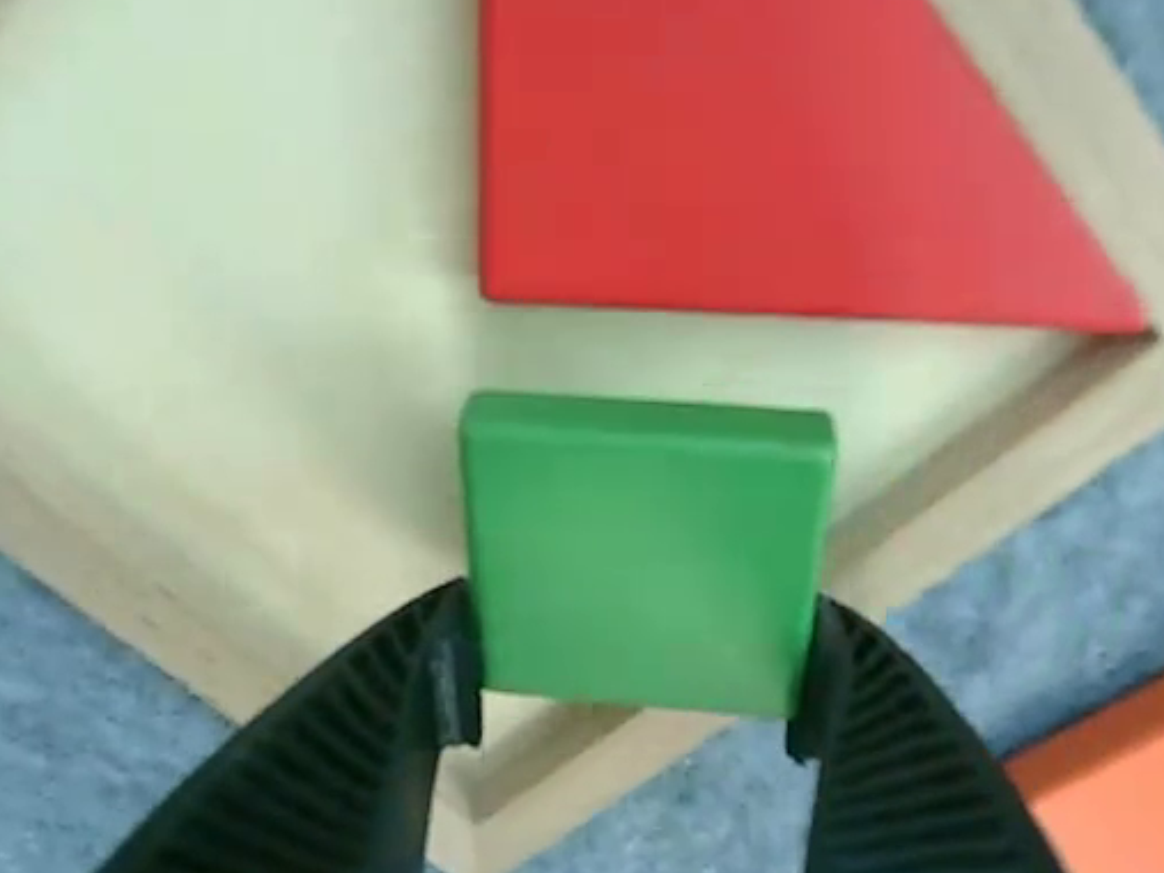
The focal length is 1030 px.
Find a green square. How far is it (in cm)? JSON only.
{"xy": [648, 547], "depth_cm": 10.4}
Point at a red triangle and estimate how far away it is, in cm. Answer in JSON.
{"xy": [740, 102], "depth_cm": 9.7}
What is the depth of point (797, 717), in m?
0.114
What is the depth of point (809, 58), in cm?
9.5
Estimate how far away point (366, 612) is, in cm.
13.1
